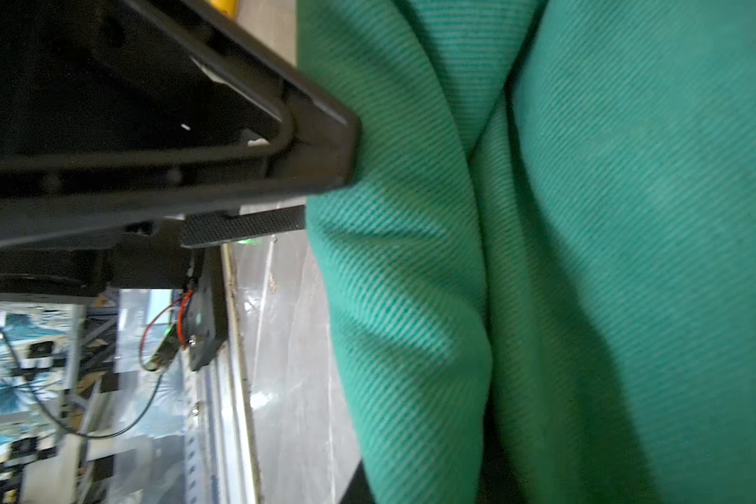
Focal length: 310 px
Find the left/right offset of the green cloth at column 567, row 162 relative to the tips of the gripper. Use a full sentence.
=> The lateral move that lines the hand up with the green cloth at column 567, row 162 is 1.4 inches to the right.
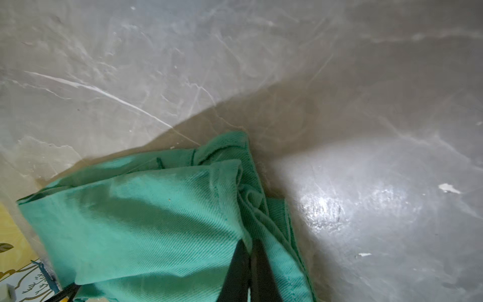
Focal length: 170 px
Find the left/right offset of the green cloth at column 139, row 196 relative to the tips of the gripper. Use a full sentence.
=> The lateral move that lines the hand up with the green cloth at column 139, row 196 is 4.0 inches to the left.
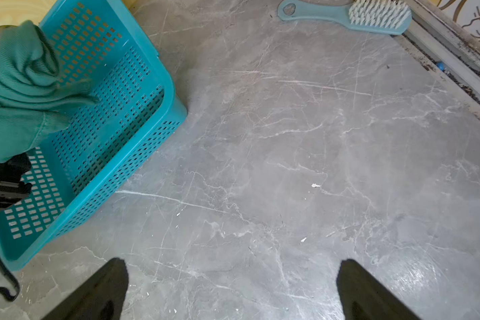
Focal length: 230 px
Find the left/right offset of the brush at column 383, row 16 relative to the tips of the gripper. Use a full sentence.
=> The lateral move that lines the hand up with the brush at column 383, row 16 is 7.5 inches to the right.
